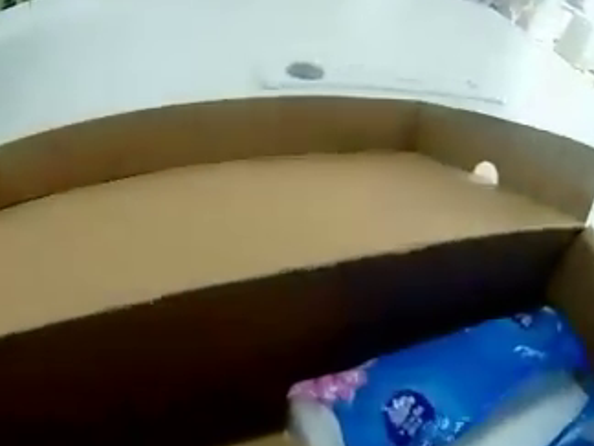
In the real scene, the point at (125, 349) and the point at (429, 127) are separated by 23.4 cm, point to point.
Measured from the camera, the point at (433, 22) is 60.1 cm away.
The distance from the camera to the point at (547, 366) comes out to 12.8 cm.
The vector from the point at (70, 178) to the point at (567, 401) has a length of 28.3 cm.
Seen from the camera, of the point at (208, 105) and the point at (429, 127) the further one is the point at (429, 127).
